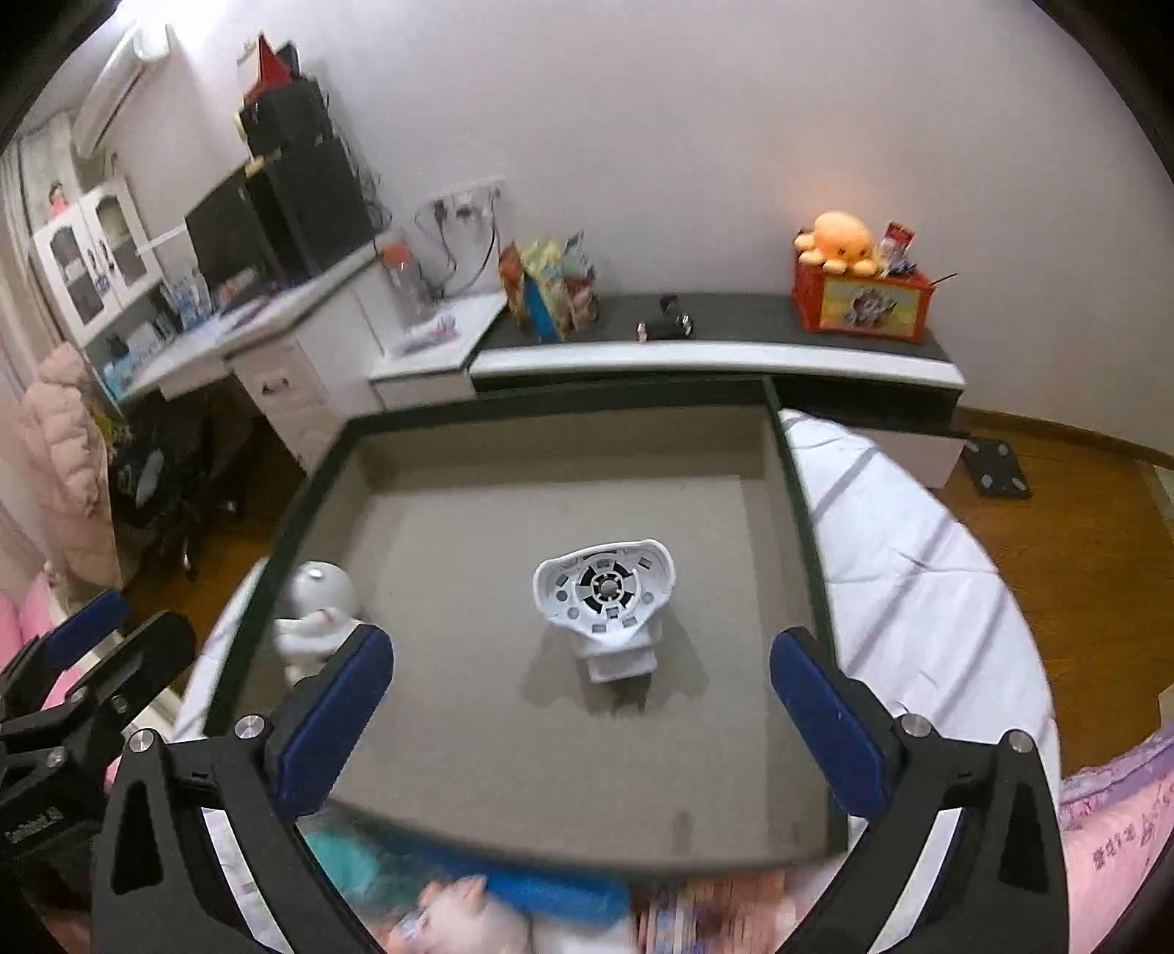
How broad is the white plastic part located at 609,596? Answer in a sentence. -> For the white plastic part located at 609,596, the width is 45 millimetres.
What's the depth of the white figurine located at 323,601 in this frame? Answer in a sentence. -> Seen from the camera, the white figurine located at 323,601 lies at a depth of 202 millimetres.
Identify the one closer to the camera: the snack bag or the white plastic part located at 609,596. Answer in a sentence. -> Depth-wise, of the snack bag and the white plastic part located at 609,596, the nearer is the white plastic part.
